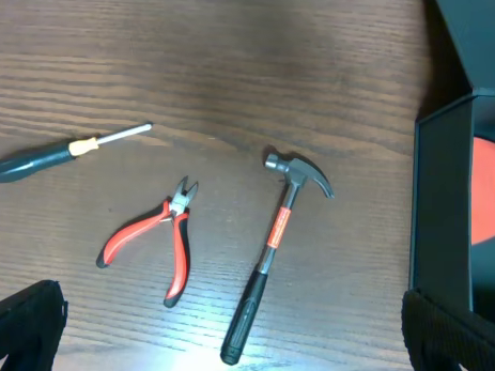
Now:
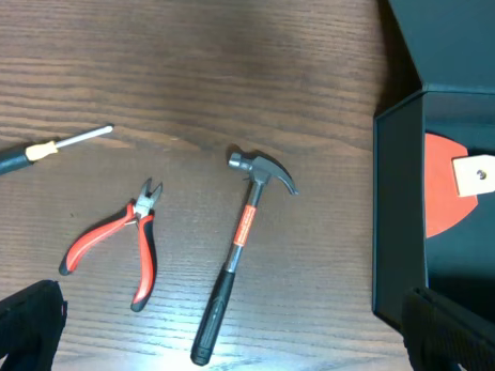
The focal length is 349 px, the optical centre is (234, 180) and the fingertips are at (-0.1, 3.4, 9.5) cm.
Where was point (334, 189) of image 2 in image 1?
[371, 194]
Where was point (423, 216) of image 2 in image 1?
[469, 225]
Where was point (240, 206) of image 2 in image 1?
[274, 207]
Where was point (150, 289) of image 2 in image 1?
[182, 286]
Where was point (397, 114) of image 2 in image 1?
[441, 119]
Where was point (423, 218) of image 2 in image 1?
[469, 228]
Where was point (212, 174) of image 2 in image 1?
[247, 175]
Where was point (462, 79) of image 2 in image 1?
out of view
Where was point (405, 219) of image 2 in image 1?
[448, 228]
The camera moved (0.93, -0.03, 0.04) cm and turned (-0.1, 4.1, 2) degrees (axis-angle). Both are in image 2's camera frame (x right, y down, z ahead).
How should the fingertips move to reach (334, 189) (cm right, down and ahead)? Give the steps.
Match in image 1: (371, 194)
Lens distortion: small
With the camera's turn undone = (371, 194) rotated by (0.1, -4.1, -2) degrees = (343, 189)
Parallax in x = 343 − 334 = 9 px, too small to triangulate
Depth by eye ≈ 32.0 cm
Right of the camera = (x − centre x) × depth / focal length = (334 − 234) × 32.0 / 349 = 9.2 cm
Down from the camera = (y − centre y) × depth / focal length = (189 − 180) × 32.0 / 349 = 0.8 cm
From the fingertips = (right, down, depth) − fingertips = (9.2, 0.8, 32.0) − (-0.1, 3.4, 9.5) = (9.3, -2.6, 22.5) cm
Would closing now pinch that exact spot? no
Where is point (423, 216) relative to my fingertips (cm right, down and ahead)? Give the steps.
Match in image 1: (469, 225)
Lens distortion: small
With the camera's turn undone = (469, 225) rotated by (0.1, -4.1, -2) degrees = (436, 215)
Parallax in x = 436 − 423 = 13 px
Pixels from centre = 436 − 234 = 202 px
Depth = (focal length × move right − pixels from centre × move ahead) / parallax = (349 × 0.93 − 202 × 0.04) / 13 = (324.57 − 8.08) / 13 = 316.49 / 13 = 24.3 cm
Right of the camera ≈ 13.3 cm
Down from the camera ≈ 2.6 cm
From the fingertips = (right, down, depth) − fingertips = (13.3, 2.6, 24.3) − (-0.1, 3.4, 9.5) = (13.4, -0.8, 14.8) cm
Would closing now pinch that exact spot? no
